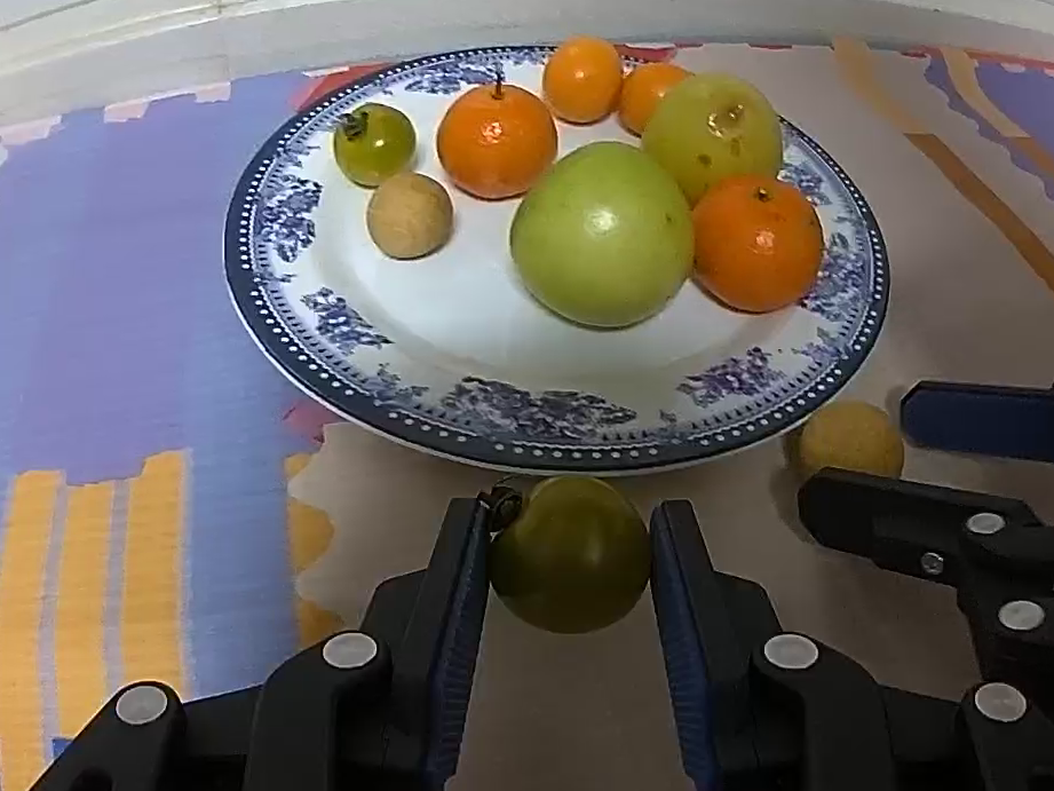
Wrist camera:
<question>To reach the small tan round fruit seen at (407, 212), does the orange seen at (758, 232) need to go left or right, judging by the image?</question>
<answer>left</answer>
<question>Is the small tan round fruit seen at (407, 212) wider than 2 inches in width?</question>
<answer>no</answer>
